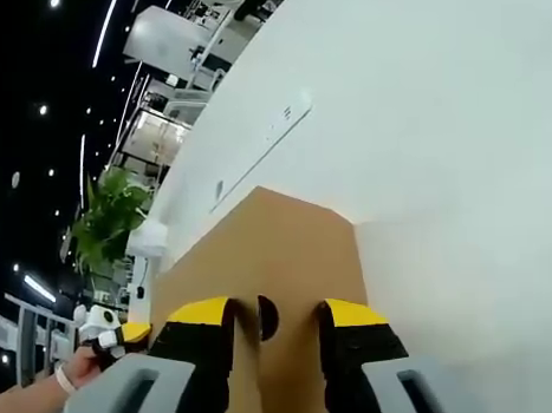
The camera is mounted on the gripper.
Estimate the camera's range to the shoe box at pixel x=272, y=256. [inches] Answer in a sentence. The depth of the shoe box at pixel x=272, y=256 is 4.7 inches.
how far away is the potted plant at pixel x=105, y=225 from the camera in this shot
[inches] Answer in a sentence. The z-distance from the camera to the potted plant at pixel x=105, y=225 is 24.4 inches.
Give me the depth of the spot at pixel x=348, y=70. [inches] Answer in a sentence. As far as I can tell, the spot at pixel x=348, y=70 is 9.6 inches from the camera.
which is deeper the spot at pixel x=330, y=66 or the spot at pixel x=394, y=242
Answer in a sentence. Between the spot at pixel x=330, y=66 and the spot at pixel x=394, y=242, the object deeper in the scene is the spot at pixel x=330, y=66.
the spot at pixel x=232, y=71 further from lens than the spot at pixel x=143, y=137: No.
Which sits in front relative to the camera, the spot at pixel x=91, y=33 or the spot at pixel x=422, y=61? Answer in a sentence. Of the spot at pixel x=91, y=33 and the spot at pixel x=422, y=61, the camera is closer to the spot at pixel x=422, y=61.
